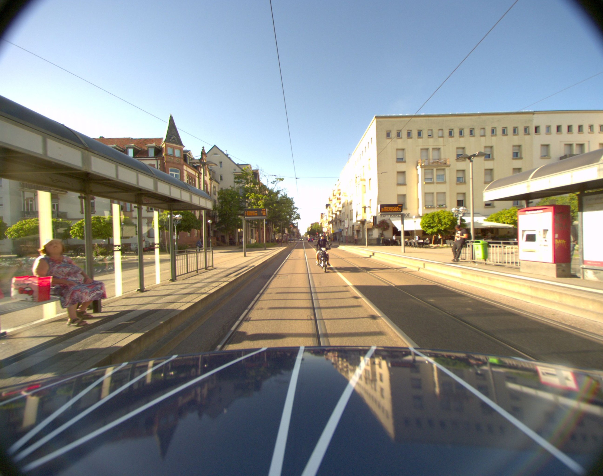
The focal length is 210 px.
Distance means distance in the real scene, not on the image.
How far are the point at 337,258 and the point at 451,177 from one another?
2576 centimetres

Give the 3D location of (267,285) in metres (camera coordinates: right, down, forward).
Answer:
(-1.22, 1.60, 7.40)

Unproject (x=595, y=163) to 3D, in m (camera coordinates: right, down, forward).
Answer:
(5.85, -1.54, 4.22)

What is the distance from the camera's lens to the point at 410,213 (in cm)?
3025

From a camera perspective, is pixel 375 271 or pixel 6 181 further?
pixel 375 271

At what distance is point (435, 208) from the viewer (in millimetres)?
29385

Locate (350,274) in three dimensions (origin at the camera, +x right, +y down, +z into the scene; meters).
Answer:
(2.02, 1.47, 9.04)

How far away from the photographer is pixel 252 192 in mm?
30879

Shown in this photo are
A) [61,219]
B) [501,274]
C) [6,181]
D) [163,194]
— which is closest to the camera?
[6,181]

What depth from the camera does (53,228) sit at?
24.8m

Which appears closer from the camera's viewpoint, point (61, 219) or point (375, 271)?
point (375, 271)

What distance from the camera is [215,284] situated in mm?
6349

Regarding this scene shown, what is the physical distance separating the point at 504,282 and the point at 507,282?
0.33 ft

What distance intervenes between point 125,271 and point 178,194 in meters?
10.5

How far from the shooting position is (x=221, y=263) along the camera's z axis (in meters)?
12.6

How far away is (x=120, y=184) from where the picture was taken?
336 cm

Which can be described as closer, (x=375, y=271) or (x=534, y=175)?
(x=534, y=175)

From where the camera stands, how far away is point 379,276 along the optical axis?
8.59m

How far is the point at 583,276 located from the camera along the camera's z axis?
532 centimetres

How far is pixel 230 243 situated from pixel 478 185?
4517 cm

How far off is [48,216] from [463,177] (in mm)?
58150

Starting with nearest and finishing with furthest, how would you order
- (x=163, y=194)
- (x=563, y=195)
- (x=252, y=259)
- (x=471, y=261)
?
(x=163, y=194)
(x=563, y=195)
(x=471, y=261)
(x=252, y=259)

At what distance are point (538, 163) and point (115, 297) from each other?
4701 centimetres
